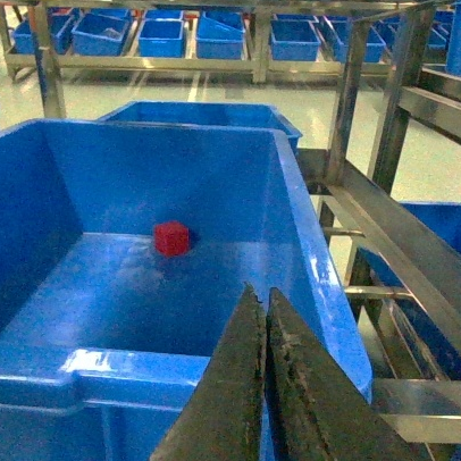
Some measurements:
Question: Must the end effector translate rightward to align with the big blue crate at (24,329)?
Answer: no

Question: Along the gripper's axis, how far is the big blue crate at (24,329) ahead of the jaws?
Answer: Estimated 25 centimeters.

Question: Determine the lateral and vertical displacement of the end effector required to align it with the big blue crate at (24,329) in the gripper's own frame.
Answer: It's 22 centimeters to the left and 28 centimeters down in the gripper's frame.

